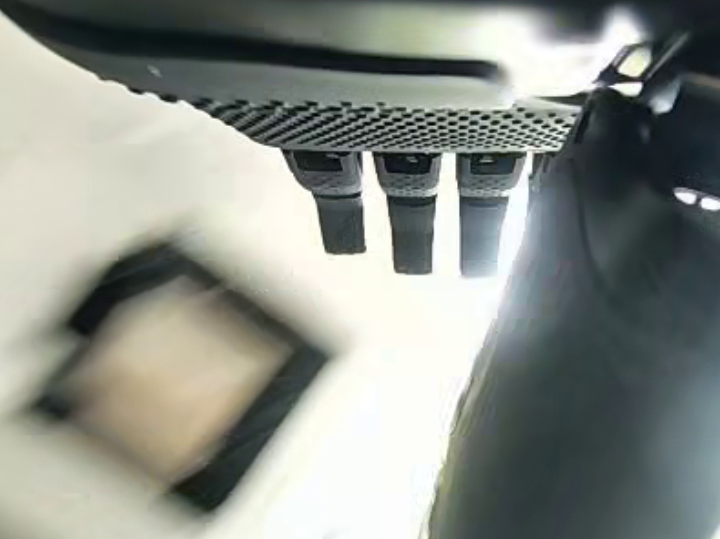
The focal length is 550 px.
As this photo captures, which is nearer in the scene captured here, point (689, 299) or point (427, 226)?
point (689, 299)

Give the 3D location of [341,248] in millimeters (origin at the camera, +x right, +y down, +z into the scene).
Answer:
(-5, -7, 178)

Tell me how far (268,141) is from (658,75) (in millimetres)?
77

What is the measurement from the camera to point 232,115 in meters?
0.096

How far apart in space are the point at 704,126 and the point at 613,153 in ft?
0.036

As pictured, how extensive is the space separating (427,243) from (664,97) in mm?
113

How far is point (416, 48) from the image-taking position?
0.065 meters

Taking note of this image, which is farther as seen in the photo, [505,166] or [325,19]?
[505,166]

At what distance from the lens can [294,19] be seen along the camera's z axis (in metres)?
0.063

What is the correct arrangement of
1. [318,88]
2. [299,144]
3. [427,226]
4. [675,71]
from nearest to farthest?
[675,71] < [318,88] < [299,144] < [427,226]

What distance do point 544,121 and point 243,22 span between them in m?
0.049

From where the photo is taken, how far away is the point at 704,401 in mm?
69

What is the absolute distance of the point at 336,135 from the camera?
0.350ft

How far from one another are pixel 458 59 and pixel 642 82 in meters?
0.023

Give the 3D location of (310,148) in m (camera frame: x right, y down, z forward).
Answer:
(-0.010, -0.025, 0.119)

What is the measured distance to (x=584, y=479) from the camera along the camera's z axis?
84mm

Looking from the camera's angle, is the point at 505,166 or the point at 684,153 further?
the point at 505,166

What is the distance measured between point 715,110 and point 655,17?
0.043 feet

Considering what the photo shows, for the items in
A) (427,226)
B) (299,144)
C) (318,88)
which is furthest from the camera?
(427,226)

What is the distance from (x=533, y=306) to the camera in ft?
0.261

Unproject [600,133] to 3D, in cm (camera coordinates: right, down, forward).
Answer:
(3.1, -1.8, 6.7)

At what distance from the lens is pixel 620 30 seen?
0.184ft

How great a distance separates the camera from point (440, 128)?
3.75 inches
